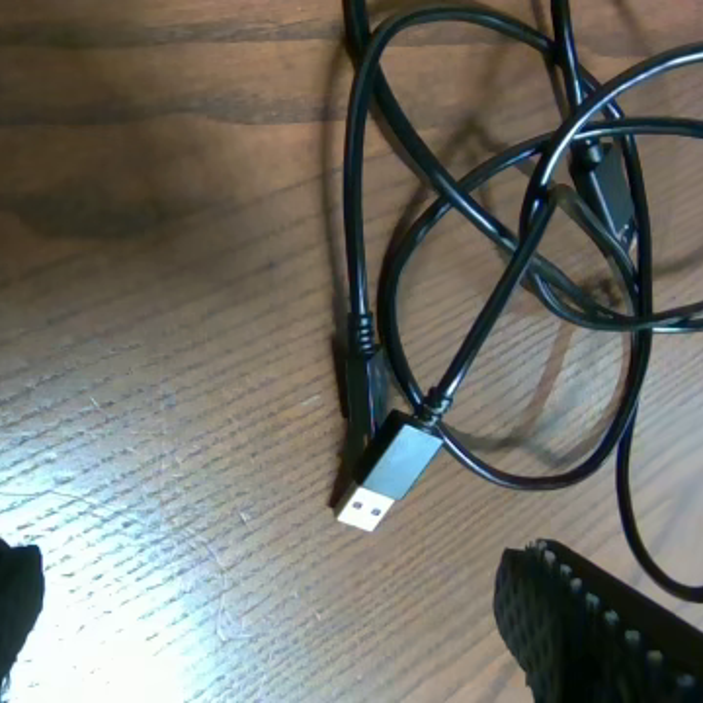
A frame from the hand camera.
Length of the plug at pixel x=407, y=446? 3.4 cm.
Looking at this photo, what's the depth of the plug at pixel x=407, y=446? 16.4 cm.
